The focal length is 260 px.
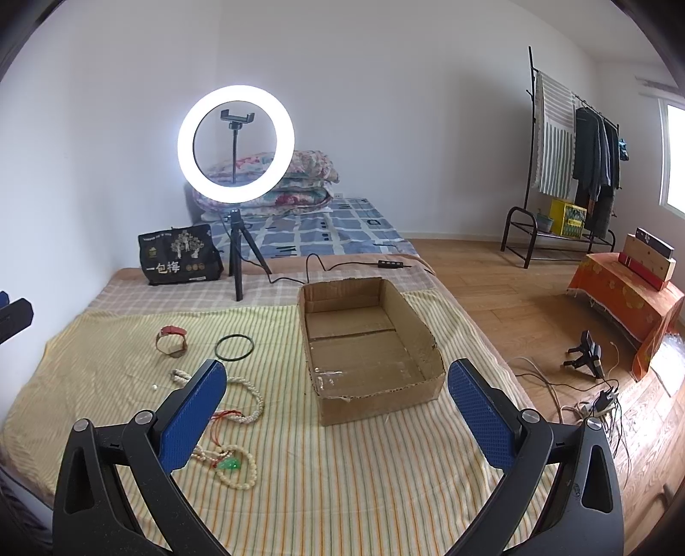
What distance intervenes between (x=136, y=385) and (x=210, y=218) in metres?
1.083

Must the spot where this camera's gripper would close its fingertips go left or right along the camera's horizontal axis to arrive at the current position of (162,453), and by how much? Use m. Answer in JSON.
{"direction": "left", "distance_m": 0.051}

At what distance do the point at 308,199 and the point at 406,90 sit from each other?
42.10 inches

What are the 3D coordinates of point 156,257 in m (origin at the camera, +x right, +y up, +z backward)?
(-0.483, 0.071, -0.584)

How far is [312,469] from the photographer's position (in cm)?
24.1

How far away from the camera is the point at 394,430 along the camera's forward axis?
11.16 inches

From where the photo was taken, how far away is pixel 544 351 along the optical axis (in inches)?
31.35

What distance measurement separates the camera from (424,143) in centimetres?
156.2

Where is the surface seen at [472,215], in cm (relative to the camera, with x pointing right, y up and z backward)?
(106.3, 54.0, -183.6)

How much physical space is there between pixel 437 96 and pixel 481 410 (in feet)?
6.504

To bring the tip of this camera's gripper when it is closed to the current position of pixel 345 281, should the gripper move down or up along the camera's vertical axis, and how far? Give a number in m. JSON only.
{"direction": "up", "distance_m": 0.042}

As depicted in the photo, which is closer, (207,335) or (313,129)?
(207,335)

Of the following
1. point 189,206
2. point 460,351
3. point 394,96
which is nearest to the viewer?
point 460,351

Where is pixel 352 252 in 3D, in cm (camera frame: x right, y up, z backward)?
(5.1, 10.1, -83.1)

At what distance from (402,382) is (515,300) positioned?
1150 millimetres

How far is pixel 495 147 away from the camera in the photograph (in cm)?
155.5

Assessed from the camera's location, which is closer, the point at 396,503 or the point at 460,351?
the point at 396,503

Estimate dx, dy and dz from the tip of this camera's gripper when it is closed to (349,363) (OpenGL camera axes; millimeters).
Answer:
(19, -83, -257)

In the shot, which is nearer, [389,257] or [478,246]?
[389,257]

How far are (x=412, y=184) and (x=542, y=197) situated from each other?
44.09 inches

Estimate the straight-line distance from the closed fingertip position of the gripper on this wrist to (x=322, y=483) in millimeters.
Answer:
204

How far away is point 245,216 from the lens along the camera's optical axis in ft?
4.098

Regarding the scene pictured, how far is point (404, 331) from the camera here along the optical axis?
423 mm

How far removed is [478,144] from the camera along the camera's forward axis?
155.4cm

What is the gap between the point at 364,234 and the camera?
1024 mm

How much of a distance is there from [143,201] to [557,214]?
8.347 ft

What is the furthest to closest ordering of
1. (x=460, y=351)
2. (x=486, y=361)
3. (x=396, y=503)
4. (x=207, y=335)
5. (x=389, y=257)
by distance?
1. (x=389, y=257)
2. (x=207, y=335)
3. (x=460, y=351)
4. (x=486, y=361)
5. (x=396, y=503)
